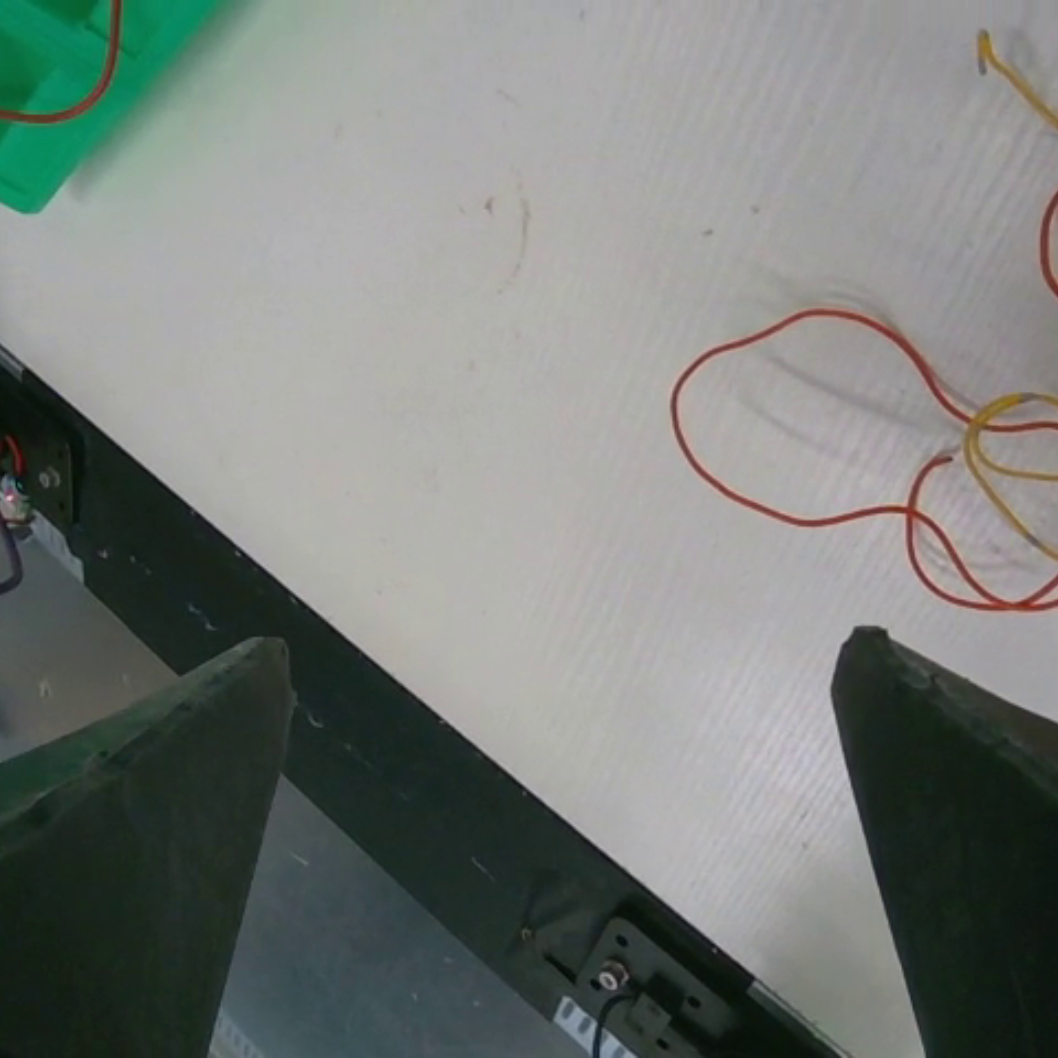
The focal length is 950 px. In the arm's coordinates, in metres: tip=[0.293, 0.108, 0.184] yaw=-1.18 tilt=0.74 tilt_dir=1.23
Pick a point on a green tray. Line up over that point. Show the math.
Green tray: at (14, 164)
Where the gripper would land: (896, 403)
Offset right in the picture: about -0.394 m
Offset up in the picture: about 0.062 m
Picture right, in the arm's axes = (cos(yaw), sin(yaw)) = (cos(-1.18), sin(-1.18)) = (0.381, -0.925)
Picture up, in the arm's axes = (-sin(yaw), cos(yaw)) = (0.925, 0.381)
Move = offset right * picture right + offset up * picture up = -0.394 * (0.381, -0.925) + 0.062 * (0.925, 0.381) = (-0.093, 0.388) m
Goal = tip + move = (0.293, 0.108) + (-0.093, 0.388) = (0.200, 0.496) m
Distance to move = sqrt((-0.093)^2 + 0.388^2) = 0.399 m
Lined up already (within 0.02 m)? 0.399 >= 0.02, so no
